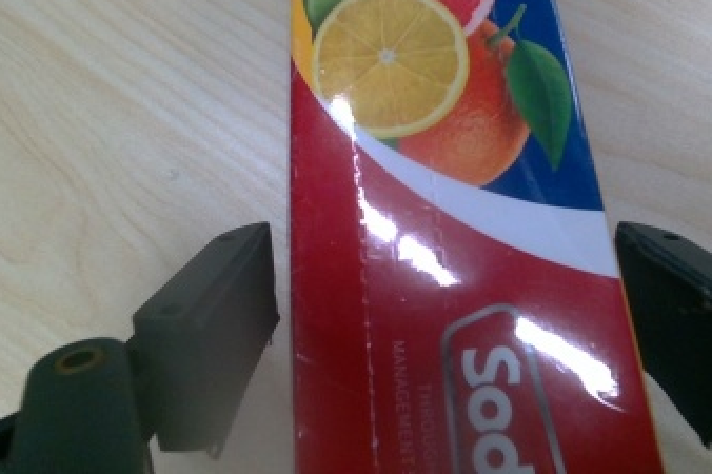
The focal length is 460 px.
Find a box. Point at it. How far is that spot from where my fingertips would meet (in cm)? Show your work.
Where the fingertips would meet: pixel (435, 247), depth ~ 11.2 cm
Box: pixel (470, 373), depth ~ 6.6 cm
Ahead = object depth - fingertip depth = 6.6 - 11.2 = -4.6 cm
Right of the fingertips ~ 0.2 cm
Down from the fingertips ~ 1.6 cm
Distance = sqrt(ahead**2 + right**2 + down**2) = sqrt((-4.6)**2 + 0.2**2 + 1.6**2) = 4.9 cm
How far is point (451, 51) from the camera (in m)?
0.08
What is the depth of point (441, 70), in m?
0.08
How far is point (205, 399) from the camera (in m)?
0.07
